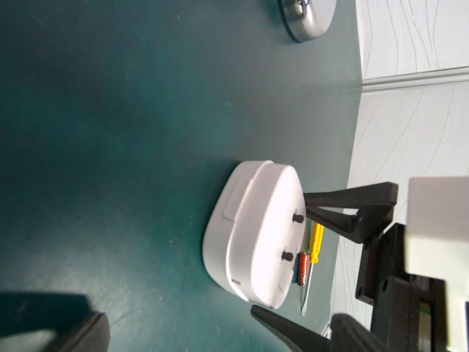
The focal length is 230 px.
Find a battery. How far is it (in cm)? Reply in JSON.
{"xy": [303, 261], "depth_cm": 34.3}
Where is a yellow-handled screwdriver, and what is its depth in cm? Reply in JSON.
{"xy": [315, 244], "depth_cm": 38.2}
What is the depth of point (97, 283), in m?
0.094
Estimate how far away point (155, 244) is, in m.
0.116
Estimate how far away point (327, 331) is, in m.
0.695
